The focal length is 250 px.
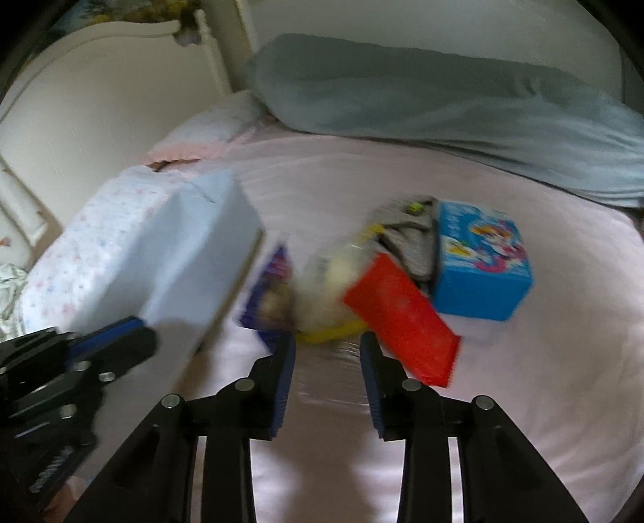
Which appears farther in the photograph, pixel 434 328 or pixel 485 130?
pixel 485 130

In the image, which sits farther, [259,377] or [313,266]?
[313,266]

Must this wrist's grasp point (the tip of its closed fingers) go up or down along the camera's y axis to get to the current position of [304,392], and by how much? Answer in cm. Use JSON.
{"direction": "down", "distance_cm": 6.1}

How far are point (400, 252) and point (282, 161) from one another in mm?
378

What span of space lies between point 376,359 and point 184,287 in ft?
0.487

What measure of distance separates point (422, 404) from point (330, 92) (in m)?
0.618

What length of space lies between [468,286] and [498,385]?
90 millimetres

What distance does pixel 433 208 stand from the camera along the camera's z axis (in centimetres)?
24.4

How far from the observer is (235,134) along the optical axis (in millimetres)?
643

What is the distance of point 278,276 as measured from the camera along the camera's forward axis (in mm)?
191

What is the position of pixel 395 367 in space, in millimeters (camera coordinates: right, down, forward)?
(27, 36, 89)

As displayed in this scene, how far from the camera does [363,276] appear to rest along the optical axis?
0.183 metres

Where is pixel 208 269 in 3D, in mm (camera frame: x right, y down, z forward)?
(-97, -4, 187)

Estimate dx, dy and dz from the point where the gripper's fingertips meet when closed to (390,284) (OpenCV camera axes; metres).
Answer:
(0.044, -0.029, 0.047)

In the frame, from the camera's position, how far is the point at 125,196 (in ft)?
1.376

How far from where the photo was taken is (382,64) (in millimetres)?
437

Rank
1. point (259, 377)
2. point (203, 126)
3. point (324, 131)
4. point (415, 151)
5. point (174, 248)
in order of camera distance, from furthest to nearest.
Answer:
point (203, 126) → point (324, 131) → point (415, 151) → point (174, 248) → point (259, 377)

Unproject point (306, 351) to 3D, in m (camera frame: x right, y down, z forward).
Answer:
(-0.019, 0.068, 0.213)

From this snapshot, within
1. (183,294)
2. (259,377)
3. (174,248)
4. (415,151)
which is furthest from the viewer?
(415,151)

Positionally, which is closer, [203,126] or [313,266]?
[313,266]

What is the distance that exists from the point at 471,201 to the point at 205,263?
1.123ft

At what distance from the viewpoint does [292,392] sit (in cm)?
19.0

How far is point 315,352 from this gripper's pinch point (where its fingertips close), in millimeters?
88

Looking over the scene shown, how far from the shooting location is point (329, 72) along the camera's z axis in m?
0.463

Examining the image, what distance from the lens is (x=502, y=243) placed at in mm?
174

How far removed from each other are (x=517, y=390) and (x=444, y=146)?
0.440 meters

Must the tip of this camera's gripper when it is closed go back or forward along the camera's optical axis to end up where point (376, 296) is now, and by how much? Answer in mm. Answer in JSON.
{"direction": "forward", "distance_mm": 41}
